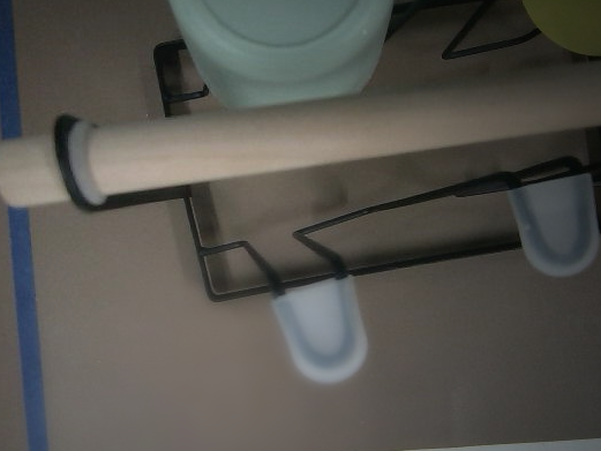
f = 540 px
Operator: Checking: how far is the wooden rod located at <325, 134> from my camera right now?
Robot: around 4.2 inches
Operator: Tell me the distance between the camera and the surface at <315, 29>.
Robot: around 5.1 inches
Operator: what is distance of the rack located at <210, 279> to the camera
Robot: around 11.4 inches
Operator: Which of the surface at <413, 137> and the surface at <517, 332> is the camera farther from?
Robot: the surface at <517, 332>
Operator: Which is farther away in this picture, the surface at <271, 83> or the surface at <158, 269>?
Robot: the surface at <158, 269>
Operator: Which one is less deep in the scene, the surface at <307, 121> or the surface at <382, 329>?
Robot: the surface at <307, 121>
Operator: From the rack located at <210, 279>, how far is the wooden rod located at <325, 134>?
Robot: around 7.7 inches
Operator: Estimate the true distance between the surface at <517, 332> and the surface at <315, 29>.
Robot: around 9.4 inches
